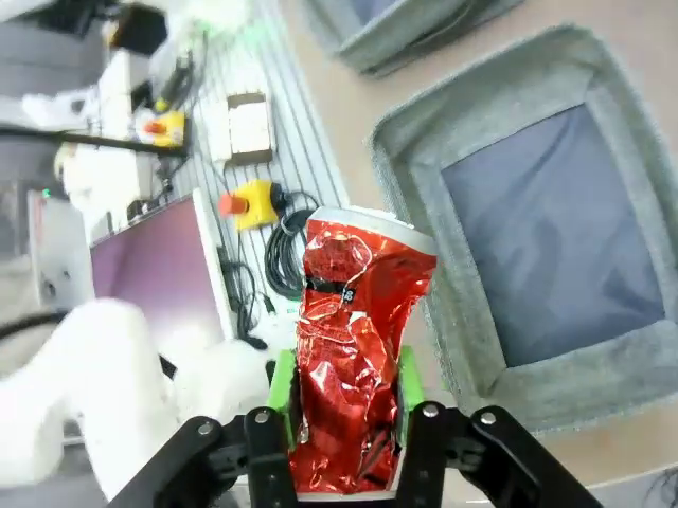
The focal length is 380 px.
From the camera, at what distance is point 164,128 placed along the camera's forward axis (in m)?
0.789

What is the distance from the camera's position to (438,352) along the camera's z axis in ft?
0.956

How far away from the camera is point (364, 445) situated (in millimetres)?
124

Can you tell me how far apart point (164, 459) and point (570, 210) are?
0.337m

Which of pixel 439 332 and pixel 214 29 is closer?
pixel 439 332

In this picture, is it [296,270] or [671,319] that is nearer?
[671,319]

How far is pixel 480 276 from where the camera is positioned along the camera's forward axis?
0.344m

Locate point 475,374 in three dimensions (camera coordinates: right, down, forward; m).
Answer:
(0.123, 0.102, 0.324)

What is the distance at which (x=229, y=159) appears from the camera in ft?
2.163

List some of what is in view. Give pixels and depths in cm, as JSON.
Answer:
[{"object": "red can", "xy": [355, 370], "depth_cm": 12.7}, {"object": "basket", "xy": [477, 121], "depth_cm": 32.8}]

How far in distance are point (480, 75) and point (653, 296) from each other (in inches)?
9.32

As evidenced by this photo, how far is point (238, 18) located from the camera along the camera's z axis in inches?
28.18

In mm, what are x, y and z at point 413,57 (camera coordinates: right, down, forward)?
(79, -219, 368)

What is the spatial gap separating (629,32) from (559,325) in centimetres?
29.0

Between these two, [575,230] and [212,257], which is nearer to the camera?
[575,230]

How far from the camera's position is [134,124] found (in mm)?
830

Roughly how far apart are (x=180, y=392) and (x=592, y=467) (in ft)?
1.431

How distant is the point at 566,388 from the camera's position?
0.283 metres
